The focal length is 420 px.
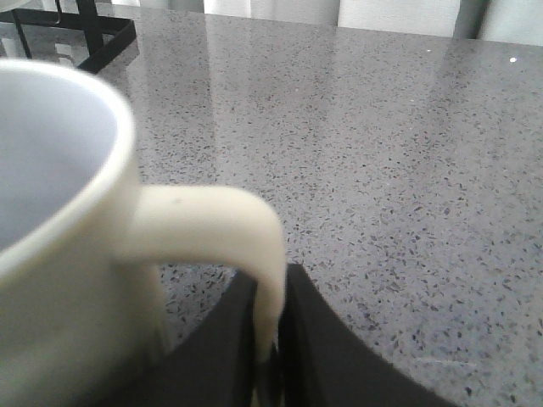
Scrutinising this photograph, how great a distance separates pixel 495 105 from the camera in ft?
0.985

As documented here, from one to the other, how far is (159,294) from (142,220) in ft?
0.252

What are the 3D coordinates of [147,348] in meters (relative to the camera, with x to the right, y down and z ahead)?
(-0.030, 0.038, 0.103)

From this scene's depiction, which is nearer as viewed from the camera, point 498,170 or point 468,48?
point 498,170

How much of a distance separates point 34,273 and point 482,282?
0.582 ft

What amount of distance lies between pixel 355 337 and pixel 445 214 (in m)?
0.153

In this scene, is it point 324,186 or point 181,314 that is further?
point 324,186

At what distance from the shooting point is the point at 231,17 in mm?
422

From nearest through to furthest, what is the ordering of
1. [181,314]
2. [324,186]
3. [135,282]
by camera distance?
[135,282], [181,314], [324,186]

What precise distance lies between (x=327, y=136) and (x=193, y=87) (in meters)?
0.110

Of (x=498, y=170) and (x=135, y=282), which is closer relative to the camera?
(x=135, y=282)

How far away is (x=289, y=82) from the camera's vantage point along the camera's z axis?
1.046 ft

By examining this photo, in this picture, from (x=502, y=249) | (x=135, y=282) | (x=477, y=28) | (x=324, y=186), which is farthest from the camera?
(x=477, y=28)

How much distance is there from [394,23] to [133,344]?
407 millimetres

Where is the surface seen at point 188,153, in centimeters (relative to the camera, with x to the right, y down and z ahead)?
(-4.7, -2.3, 24.5)

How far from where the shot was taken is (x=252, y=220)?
2.77 inches

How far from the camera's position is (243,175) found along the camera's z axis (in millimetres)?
231

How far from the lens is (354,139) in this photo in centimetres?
26.1

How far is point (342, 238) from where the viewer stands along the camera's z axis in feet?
0.647

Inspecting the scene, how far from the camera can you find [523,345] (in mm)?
159

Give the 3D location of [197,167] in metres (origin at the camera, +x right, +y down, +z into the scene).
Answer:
(-0.040, -0.015, 0.235)

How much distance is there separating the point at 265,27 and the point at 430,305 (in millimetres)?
319

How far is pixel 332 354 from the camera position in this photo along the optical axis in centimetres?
7.1
